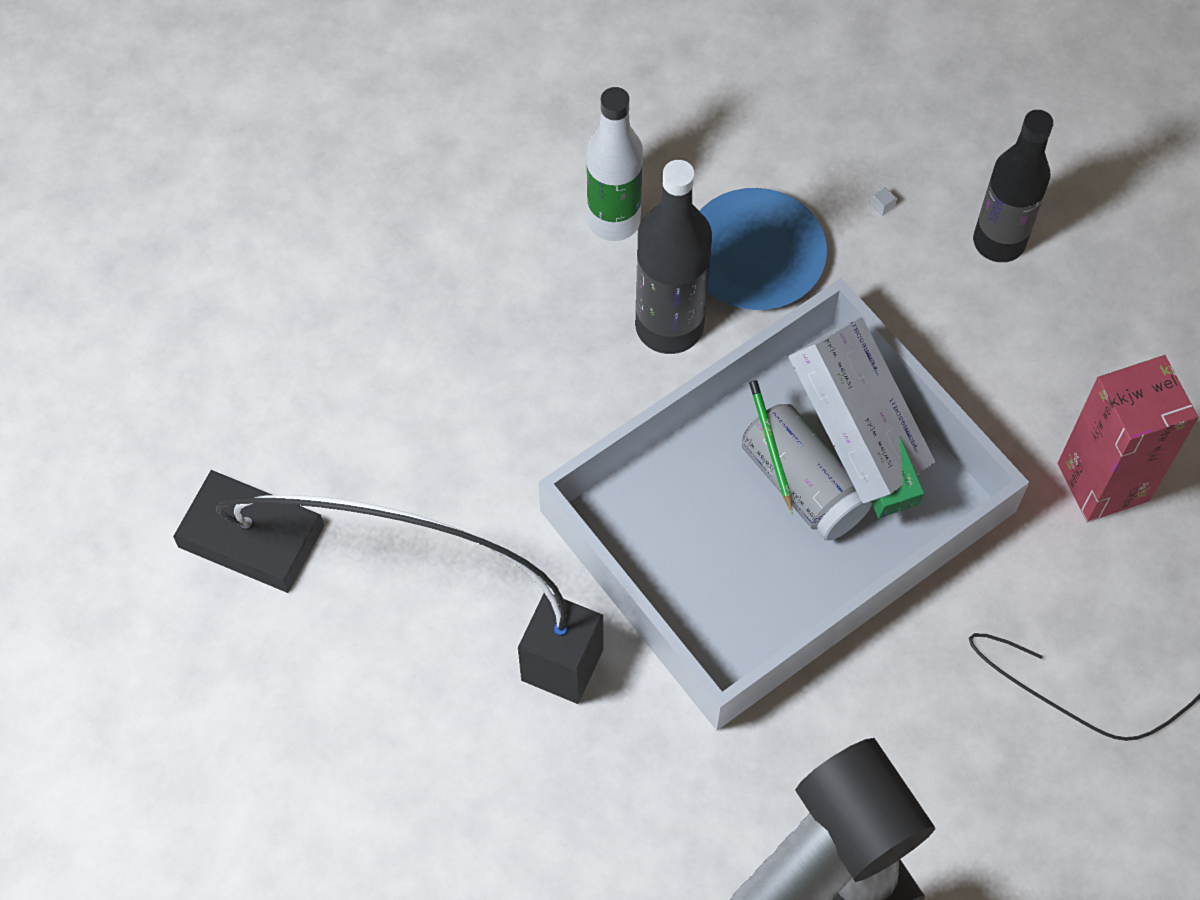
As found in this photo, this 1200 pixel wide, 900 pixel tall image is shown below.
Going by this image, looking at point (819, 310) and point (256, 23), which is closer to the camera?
point (819, 310)

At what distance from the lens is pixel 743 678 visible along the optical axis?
203.0cm

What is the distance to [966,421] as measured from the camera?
215.0 cm

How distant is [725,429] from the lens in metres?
2.23

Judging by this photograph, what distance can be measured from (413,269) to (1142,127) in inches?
33.56

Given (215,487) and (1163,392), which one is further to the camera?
(215,487)

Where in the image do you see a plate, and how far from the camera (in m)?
(762,248), 2.321 m

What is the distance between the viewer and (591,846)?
6.677 feet

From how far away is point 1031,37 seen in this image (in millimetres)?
2449

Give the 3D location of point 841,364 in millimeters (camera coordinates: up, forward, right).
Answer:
(86, 2097, 243)

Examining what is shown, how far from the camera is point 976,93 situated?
241.5 centimetres

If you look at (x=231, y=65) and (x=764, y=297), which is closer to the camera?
(x=764, y=297)

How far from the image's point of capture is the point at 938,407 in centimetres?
217.5

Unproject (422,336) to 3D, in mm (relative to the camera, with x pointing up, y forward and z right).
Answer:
(124, 2279, -194)

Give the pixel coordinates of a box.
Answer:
[861, 408]

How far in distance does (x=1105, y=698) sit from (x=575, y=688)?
53.6cm

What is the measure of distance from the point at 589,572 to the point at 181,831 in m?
0.48

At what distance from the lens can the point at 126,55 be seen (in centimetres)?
244.0

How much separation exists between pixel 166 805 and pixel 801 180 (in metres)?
0.98
